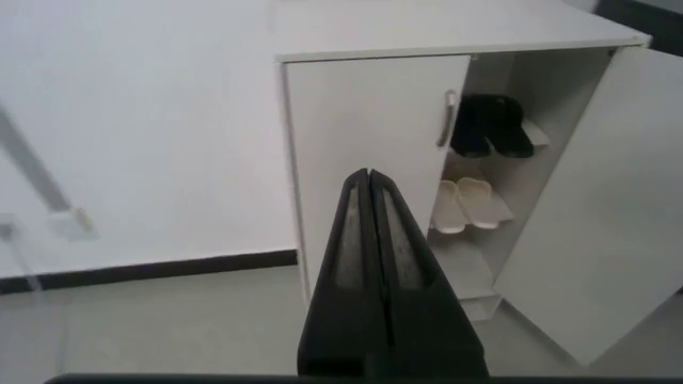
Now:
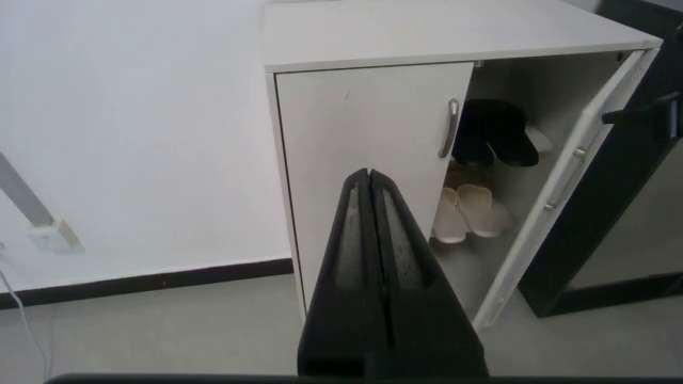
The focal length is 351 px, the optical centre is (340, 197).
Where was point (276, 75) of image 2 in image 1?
[285, 64]
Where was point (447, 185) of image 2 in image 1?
[447, 177]
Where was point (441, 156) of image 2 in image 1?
[439, 145]
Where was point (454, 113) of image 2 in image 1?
[451, 104]
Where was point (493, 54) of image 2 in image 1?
[489, 48]
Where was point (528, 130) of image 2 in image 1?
[525, 124]
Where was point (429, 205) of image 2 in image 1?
[429, 193]
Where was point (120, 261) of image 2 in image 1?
[132, 249]
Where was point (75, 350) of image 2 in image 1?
[89, 333]
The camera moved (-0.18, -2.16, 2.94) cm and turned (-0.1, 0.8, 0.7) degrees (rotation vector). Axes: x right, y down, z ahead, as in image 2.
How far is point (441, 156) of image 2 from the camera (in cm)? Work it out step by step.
Match in image 1: (439, 145)
Lens distortion: small
Corrected for the turn = (439, 145) rotated by (0.1, -0.8, -0.7) degrees = (433, 143)
Shift in y = 143 - 156 = -13 px
Pixels from centre = 143 - 197 = -54 px
Depth = (focal length * move down - pixels from centre * move ahead) / shift = (351 * (-2.16) - (-54) * 2.94) / (-13) = (-758.16 - (-158.76)) / (-13) = -599.4 / (-13) = 46.1 cm
